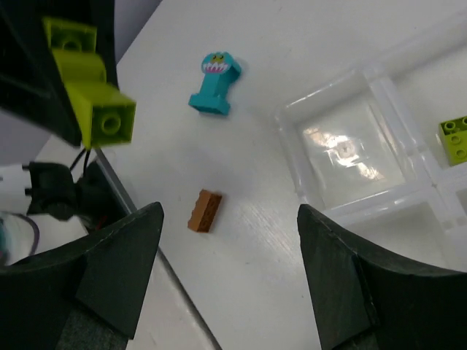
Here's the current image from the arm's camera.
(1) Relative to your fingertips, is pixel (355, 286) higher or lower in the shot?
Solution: lower
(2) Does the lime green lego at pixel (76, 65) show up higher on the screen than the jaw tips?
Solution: yes
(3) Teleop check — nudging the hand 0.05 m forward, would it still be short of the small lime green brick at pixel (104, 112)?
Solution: yes
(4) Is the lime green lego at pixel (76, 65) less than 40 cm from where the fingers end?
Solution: yes
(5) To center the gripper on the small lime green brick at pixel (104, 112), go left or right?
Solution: left
